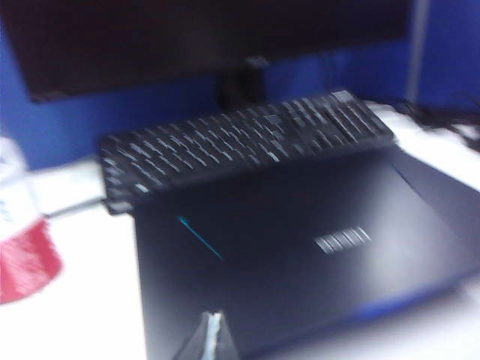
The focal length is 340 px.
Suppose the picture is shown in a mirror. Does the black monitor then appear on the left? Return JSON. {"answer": "no"}
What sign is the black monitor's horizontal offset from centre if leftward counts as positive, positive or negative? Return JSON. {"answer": "positive"}
